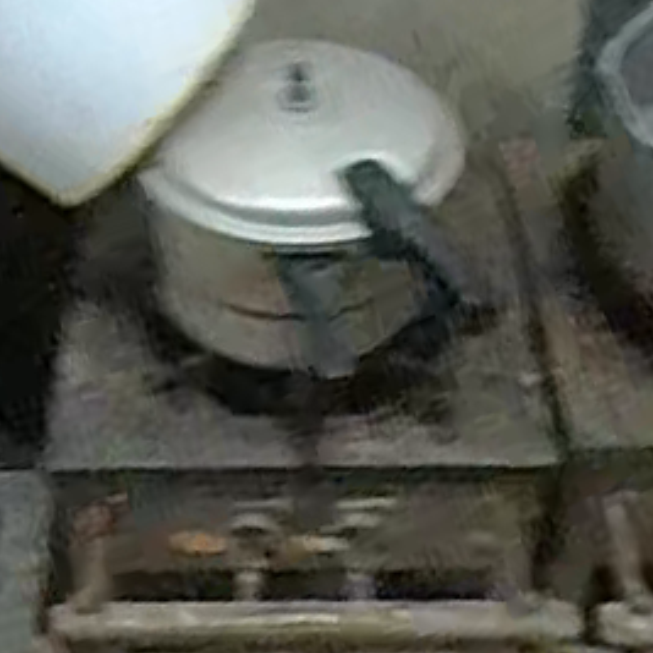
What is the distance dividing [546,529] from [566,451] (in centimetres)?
7.8

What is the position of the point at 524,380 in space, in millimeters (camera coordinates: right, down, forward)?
(180, 48, 1298)

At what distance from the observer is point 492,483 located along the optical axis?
50.99 inches

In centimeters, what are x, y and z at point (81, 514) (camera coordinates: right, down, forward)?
(-22.1, 16.9, 129.4)

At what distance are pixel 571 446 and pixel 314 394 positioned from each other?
236 millimetres

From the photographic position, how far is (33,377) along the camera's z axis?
137.9 centimetres

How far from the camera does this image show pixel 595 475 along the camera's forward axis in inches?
51.07

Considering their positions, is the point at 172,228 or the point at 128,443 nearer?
the point at 172,228

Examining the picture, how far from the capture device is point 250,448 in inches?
51.99

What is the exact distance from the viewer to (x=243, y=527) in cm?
128.9

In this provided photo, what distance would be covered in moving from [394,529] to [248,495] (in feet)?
0.45

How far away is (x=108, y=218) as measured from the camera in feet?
4.19

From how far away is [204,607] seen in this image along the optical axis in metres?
1.23

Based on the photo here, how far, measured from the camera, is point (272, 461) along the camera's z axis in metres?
1.29

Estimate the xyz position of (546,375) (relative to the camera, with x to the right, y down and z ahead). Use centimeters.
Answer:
(20.0, 4.4, 129.7)

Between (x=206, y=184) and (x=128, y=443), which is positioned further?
(x=128, y=443)

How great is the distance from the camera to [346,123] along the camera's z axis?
4.067 ft

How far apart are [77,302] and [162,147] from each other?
0.678ft

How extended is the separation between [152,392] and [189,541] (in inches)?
5.81

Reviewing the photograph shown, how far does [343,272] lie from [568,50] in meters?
0.54
